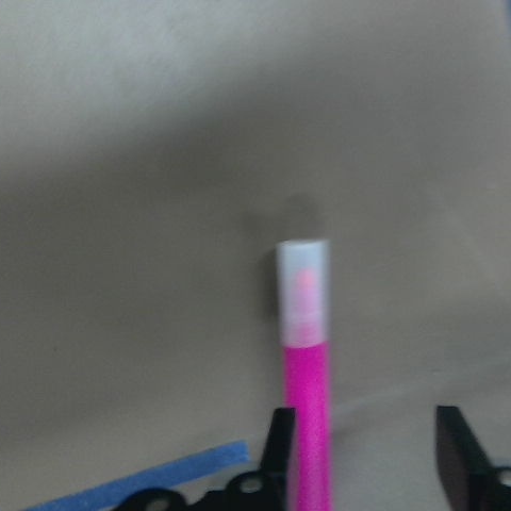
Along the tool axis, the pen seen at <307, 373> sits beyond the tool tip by 21 mm.
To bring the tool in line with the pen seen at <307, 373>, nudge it left.
